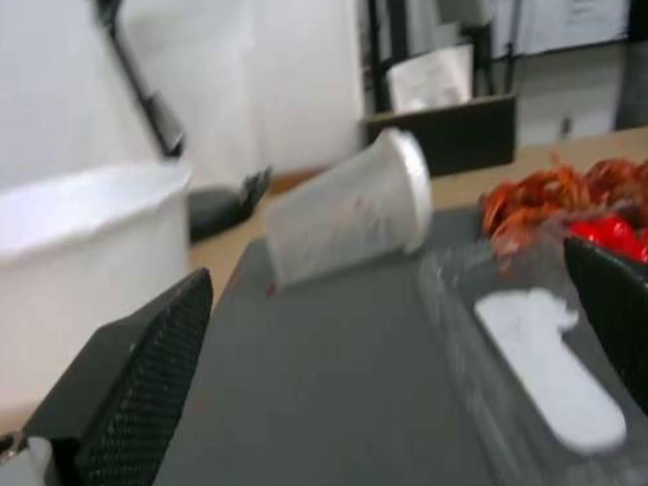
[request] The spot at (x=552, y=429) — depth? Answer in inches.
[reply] 8.1in.
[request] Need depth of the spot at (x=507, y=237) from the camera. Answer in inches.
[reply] I'd estimate 14.2in.
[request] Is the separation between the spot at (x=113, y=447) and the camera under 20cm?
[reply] Yes
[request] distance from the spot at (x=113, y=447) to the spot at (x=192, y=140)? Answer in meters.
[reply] Estimated: 0.696m.
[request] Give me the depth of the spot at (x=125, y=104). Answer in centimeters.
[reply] I'd say 71.9cm.
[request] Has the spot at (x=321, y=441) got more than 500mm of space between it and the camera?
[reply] No
